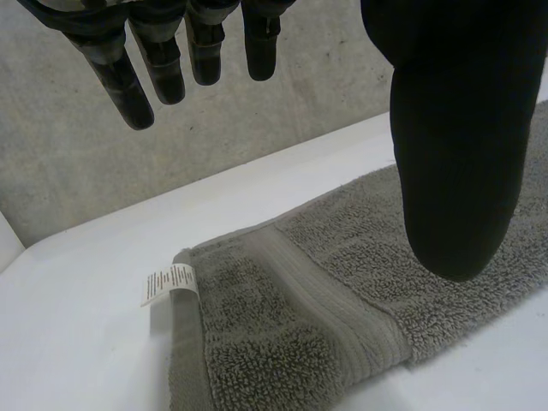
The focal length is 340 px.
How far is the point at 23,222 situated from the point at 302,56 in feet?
2.009

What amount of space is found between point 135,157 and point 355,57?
491 millimetres

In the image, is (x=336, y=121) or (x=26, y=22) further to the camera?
(x=336, y=121)

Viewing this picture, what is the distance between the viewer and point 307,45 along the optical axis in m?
0.668

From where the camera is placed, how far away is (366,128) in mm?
669

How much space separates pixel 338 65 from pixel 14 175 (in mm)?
645

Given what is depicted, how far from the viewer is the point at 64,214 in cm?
62.2

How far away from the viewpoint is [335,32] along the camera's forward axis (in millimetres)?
676

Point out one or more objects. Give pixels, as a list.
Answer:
- white label (171, 282)

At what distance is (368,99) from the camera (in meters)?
0.738

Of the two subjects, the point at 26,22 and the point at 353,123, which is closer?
the point at 26,22

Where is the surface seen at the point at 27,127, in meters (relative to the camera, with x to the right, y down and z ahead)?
(-0.422, -0.139, 0.569)

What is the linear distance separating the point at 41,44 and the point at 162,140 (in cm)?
23.7

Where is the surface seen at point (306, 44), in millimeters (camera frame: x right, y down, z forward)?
(64, -326, 667)

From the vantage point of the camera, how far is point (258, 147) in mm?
696

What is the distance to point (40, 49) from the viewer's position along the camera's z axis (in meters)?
0.545

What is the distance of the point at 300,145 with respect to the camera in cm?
69.9
